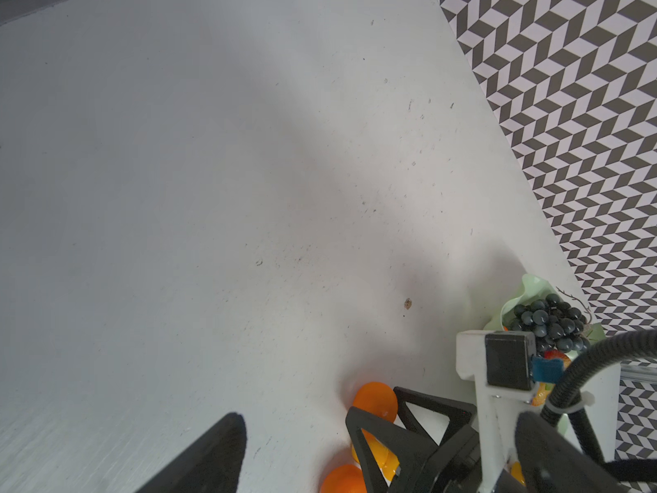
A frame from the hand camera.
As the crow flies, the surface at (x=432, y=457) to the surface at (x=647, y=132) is 53.4 centimetres.
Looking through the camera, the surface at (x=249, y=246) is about 23.1 centimetres away.
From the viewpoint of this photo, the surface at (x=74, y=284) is 18.1 centimetres away.
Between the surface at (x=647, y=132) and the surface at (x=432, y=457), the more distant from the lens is the surface at (x=647, y=132).
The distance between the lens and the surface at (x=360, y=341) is 26.7 centimetres.
